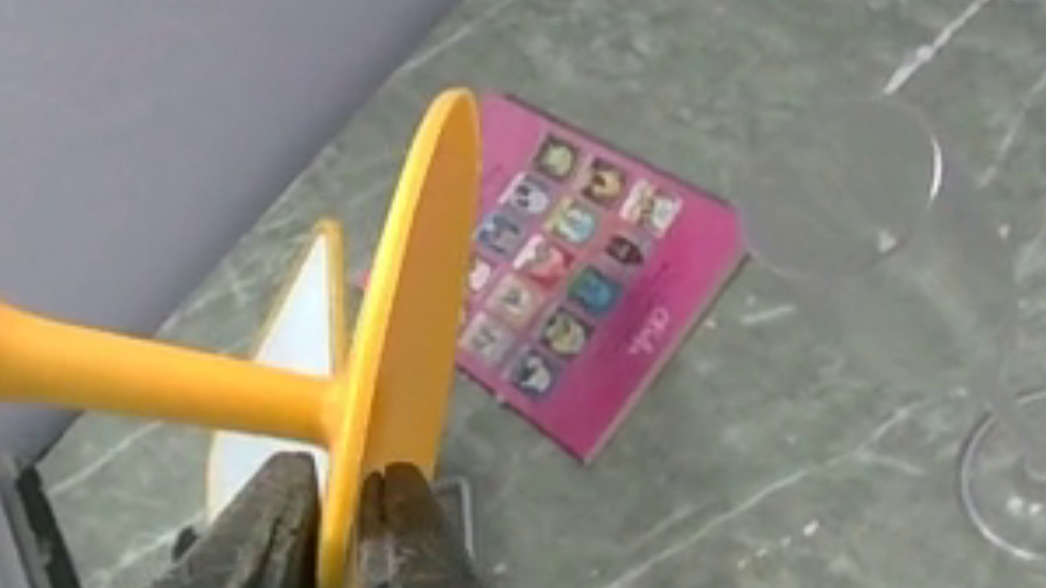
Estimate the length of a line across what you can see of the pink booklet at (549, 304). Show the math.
True size: about 13.5 cm
Opposite edges: (502, 400), (625, 153)
Size in the image = sqrt((625 - 502)^2 + (400 - 153)^2) = 276 px
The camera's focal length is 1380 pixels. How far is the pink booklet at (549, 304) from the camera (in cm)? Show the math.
Distance = focal length * true size / size in the image = 1380 * 13.5 / 276 = 67.5 cm
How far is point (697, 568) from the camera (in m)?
0.558
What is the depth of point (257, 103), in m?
0.841
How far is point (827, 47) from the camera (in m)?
0.634
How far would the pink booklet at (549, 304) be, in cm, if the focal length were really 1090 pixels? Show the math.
Distance = focal length * true size / size in the image = 1090 * 13.5 / 276 = 53.3 cm
